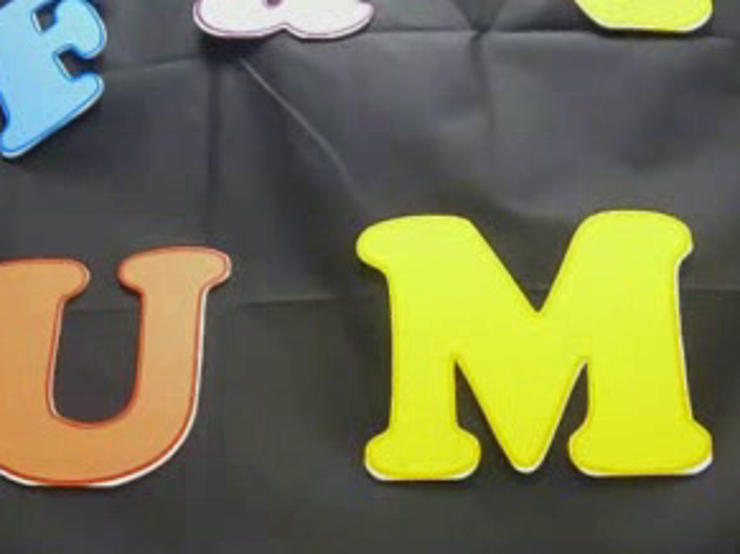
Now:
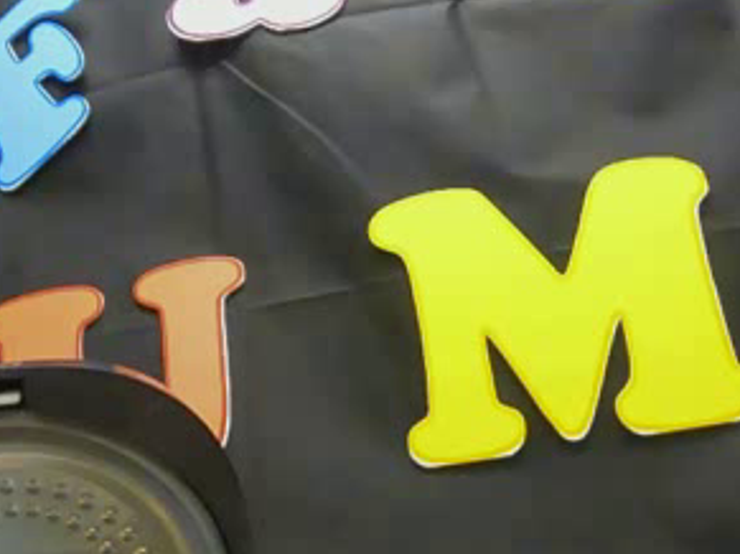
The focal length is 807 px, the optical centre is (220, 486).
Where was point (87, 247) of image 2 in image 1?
[79, 223]
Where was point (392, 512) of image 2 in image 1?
[340, 518]
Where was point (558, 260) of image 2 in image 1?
[535, 297]
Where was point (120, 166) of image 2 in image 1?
[124, 148]
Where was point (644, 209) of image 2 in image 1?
[627, 259]
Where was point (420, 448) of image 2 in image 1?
[376, 460]
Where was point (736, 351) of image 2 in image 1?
[692, 408]
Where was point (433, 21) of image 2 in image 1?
[454, 48]
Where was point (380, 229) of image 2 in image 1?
[368, 245]
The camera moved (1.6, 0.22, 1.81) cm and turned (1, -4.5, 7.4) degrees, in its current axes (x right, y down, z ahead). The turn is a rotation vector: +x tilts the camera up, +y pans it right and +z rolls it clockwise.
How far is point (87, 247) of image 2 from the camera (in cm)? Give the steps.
In image 1: (79, 223)
Lens distortion: too large to triangulate
Depth by eye ≈ 89.4 cm
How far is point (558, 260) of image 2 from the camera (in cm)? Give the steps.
In image 1: (535, 297)
Lens distortion: too large to triangulate
Depth by eye ≈ 66.9 cm
